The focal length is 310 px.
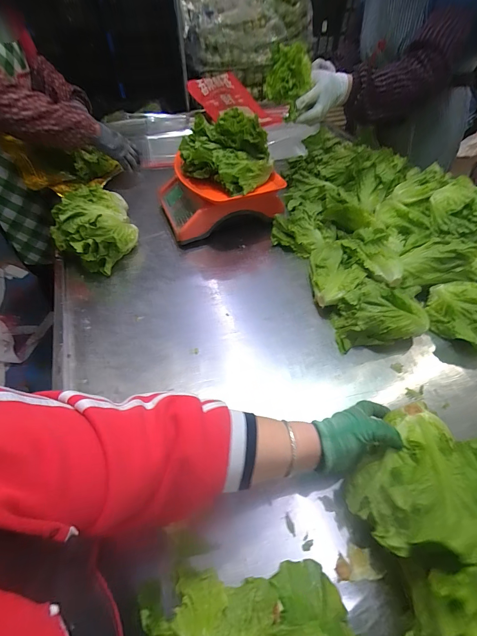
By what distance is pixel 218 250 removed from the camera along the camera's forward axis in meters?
0.791

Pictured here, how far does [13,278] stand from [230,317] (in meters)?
1.877

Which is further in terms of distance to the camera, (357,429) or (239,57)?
(239,57)

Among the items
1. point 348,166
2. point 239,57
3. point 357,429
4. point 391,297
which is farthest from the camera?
point 239,57

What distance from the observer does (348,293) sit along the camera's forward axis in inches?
23.60

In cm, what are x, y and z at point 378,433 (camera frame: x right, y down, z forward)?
(16.3, 13.5, 35.8)

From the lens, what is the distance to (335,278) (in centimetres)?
62.2

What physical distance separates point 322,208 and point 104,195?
22.18 inches

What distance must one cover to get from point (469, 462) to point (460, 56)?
940mm

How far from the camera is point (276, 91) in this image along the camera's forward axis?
590mm

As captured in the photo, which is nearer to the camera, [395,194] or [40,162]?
[395,194]

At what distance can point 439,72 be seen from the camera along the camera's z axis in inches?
29.17

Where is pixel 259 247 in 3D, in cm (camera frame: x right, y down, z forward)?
(5.6, -18.3, 79.8)

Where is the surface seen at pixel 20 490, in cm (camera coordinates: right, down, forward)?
(-12.0, 9.5, 16.9)

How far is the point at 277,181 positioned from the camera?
770 mm

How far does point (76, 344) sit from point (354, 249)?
584mm

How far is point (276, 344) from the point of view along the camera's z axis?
0.594 m

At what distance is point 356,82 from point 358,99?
0.111 ft

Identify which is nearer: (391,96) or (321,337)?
(321,337)

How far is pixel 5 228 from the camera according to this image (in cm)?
104.9

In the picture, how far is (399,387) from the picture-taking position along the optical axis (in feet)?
1.737

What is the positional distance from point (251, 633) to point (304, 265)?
635 mm

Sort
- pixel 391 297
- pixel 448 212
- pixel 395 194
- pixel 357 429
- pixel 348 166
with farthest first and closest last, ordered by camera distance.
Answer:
pixel 348 166 → pixel 395 194 → pixel 448 212 → pixel 391 297 → pixel 357 429
